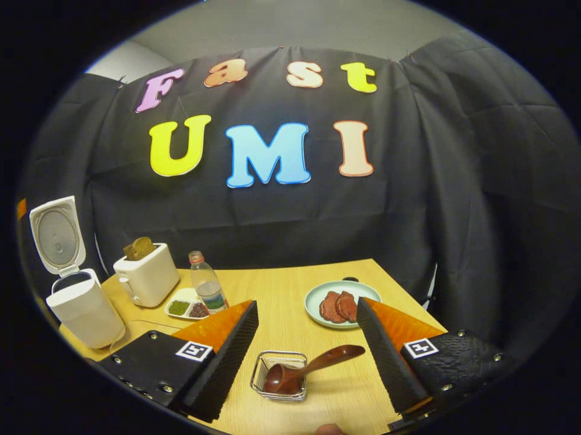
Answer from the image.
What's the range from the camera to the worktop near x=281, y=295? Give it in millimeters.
500 millimeters.
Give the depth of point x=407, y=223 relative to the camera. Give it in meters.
0.720 meters.
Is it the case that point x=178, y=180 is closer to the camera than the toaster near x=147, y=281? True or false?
False.
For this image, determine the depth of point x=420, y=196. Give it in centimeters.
69.1 centimeters.
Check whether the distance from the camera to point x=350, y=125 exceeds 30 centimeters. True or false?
True.
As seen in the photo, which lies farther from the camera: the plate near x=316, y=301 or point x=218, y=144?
Point x=218, y=144.
